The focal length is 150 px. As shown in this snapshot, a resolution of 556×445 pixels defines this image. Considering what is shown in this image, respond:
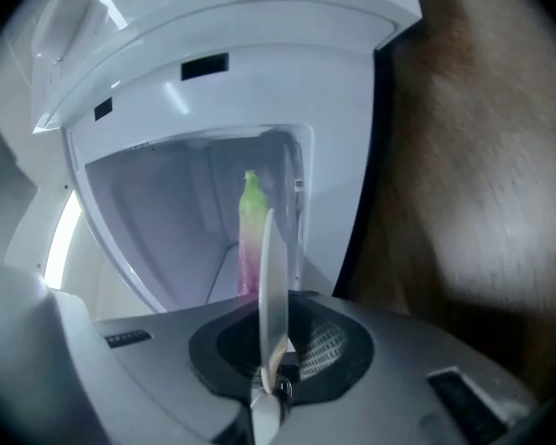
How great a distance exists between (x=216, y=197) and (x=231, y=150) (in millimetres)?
113

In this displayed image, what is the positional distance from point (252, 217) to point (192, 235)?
0.623 ft

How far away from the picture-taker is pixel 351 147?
6.3cm

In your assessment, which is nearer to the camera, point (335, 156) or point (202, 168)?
point (335, 156)

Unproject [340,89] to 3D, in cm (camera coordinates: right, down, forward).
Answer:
(2.7, -5.8, 4.9)

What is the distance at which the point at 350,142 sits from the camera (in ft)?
0.203

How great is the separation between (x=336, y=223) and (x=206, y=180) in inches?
11.47

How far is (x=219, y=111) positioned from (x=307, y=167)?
0.050m

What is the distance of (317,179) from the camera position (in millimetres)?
73

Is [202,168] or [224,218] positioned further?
[224,218]

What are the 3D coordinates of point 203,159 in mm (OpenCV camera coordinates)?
(-150, -123, 267)

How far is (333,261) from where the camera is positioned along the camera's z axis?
0.344 feet

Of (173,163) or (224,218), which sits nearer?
(173,163)

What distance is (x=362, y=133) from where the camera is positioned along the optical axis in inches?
2.31

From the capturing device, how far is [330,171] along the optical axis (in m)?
0.070

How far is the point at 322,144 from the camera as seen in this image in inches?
2.50

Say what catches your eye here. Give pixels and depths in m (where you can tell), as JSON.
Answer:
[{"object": "plate", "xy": [269, 282]}, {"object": "eggplant", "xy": [252, 222], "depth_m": 0.124}]

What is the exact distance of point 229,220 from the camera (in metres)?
0.378
